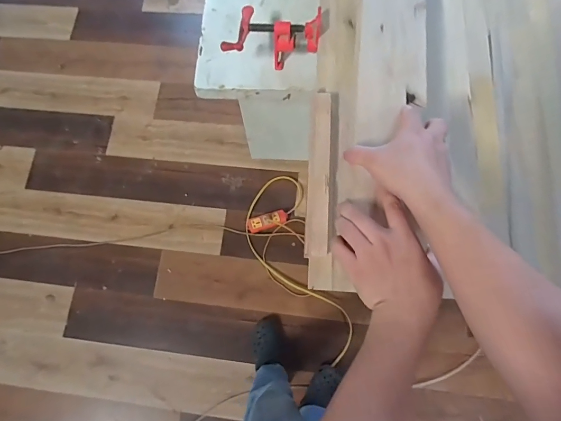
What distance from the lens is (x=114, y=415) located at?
1223 millimetres

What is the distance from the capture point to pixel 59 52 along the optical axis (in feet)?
5.114

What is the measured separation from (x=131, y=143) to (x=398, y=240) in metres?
1.413

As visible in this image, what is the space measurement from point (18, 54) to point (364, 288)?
2.003 meters

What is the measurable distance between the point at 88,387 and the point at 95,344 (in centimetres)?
17.0

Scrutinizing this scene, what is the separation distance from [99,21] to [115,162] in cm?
75.6

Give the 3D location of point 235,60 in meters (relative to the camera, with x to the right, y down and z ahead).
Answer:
(-0.096, -0.317, 0.711)

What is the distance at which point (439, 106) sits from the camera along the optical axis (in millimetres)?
572

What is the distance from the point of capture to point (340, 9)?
637 millimetres

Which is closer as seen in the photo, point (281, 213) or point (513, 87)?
point (513, 87)

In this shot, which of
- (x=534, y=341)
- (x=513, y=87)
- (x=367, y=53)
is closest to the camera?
(x=534, y=341)

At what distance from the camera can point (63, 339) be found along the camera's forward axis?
125.7 centimetres

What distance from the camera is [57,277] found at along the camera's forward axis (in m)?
1.311

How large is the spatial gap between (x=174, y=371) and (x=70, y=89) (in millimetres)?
1307

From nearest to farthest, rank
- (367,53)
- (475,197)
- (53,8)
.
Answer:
(367,53) → (475,197) → (53,8)

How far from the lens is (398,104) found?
451 millimetres

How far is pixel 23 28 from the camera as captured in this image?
1.629 metres

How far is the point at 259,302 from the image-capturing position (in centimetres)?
130.9

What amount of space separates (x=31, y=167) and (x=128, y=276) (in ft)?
2.214

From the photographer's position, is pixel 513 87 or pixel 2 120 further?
pixel 2 120

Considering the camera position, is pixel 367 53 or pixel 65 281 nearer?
pixel 367 53

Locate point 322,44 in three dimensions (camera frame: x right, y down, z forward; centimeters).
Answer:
(7.5, -30.2, 62.1)

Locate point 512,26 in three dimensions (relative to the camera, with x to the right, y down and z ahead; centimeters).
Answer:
(41.1, -32.6, 62.1)
